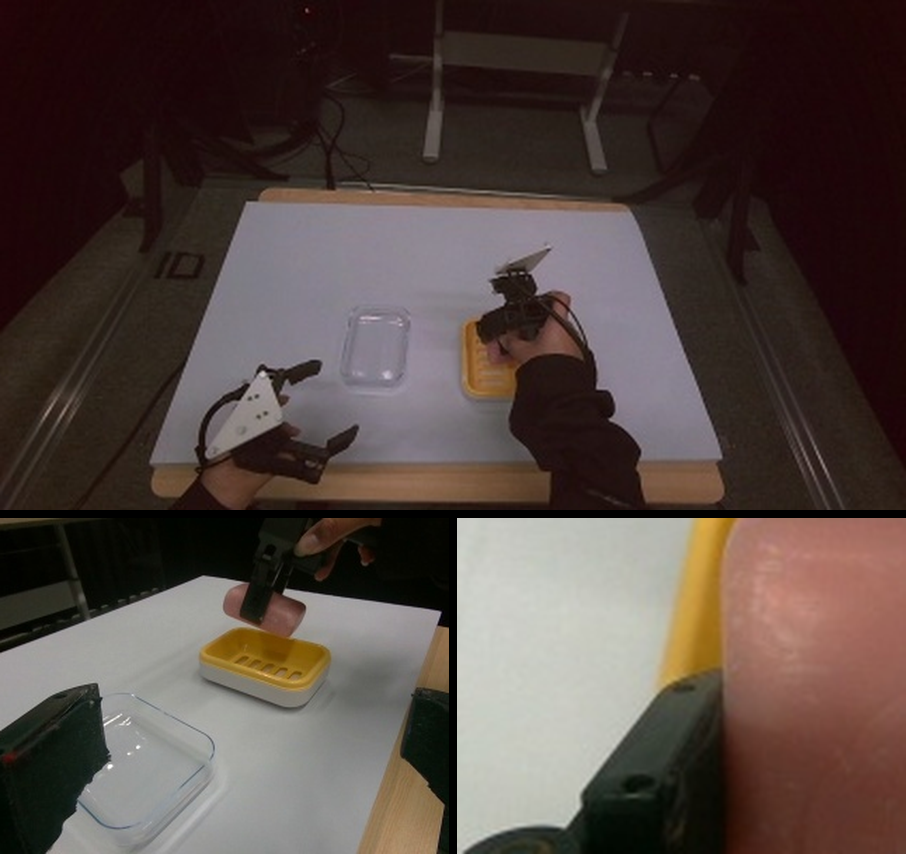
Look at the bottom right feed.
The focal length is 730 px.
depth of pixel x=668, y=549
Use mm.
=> 189 mm
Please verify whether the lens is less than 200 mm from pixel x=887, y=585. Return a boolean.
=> True
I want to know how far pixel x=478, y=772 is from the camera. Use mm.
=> 207 mm
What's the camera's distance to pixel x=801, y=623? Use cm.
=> 7.0 cm
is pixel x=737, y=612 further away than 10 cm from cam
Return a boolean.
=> False
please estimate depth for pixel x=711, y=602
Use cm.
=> 15.0 cm
